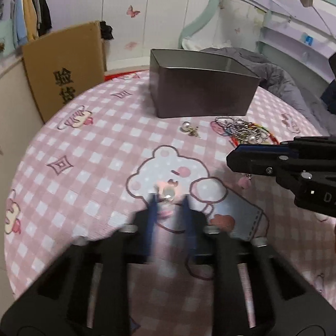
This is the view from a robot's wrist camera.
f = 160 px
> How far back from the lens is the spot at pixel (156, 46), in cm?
122.2 cm
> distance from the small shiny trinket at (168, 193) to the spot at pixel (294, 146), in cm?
12.6 cm
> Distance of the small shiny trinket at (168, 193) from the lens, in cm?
13.5 cm
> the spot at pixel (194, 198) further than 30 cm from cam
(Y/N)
N
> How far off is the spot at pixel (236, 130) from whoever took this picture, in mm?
190 mm
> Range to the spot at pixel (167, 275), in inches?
3.7 in
